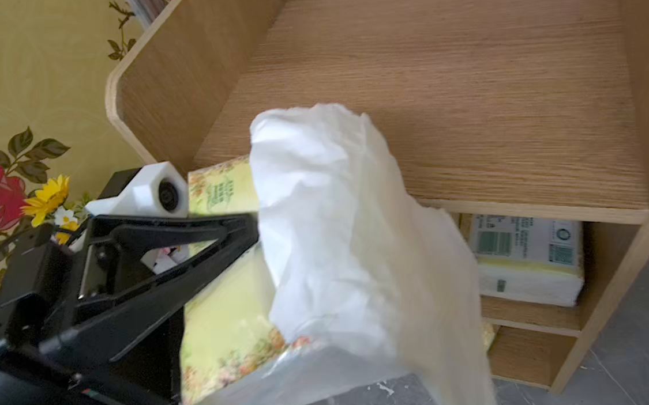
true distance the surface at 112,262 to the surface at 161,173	82 mm
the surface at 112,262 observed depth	176 mm
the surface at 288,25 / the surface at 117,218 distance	287 mm
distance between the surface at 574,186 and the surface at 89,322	239 mm
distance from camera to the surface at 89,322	145 mm
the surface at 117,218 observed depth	188 mm
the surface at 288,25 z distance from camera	408 mm
